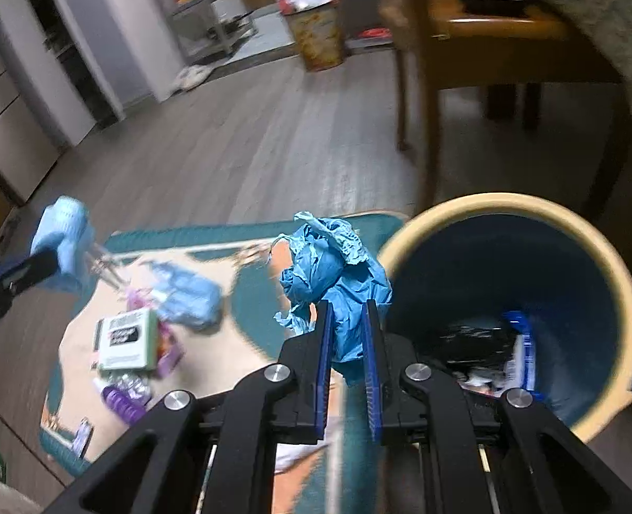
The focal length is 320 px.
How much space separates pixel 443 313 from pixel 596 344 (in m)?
0.230

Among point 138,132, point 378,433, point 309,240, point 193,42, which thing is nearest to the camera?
point 378,433

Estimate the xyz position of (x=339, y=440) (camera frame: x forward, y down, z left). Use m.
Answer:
(0.241, 0.156, -0.016)

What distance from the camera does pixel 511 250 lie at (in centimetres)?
31.9

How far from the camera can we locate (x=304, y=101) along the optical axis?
108.2 centimetres

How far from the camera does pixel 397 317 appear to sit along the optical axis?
0.334m

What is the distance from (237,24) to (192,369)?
257.1cm

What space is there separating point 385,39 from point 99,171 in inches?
62.11

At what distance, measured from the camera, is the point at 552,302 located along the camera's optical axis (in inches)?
12.44

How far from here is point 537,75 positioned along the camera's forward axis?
27.0 centimetres

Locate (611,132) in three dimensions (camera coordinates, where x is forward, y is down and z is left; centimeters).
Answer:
(32.5, -19.4, -47.3)

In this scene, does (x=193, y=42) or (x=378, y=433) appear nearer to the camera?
(x=378, y=433)

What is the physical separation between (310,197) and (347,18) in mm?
986

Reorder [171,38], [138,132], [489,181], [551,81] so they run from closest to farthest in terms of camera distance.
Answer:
[551,81]
[489,181]
[138,132]
[171,38]

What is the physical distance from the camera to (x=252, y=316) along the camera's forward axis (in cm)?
34.4

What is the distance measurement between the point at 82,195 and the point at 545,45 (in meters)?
1.837

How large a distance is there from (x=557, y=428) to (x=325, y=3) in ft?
4.535

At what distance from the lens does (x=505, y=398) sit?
65mm

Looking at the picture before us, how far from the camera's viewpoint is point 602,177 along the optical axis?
15.48 inches

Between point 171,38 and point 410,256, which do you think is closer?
point 410,256

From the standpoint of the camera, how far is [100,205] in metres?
1.166

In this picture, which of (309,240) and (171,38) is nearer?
(309,240)

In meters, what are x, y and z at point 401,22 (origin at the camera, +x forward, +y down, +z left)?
(0.325, -0.302, -0.104)
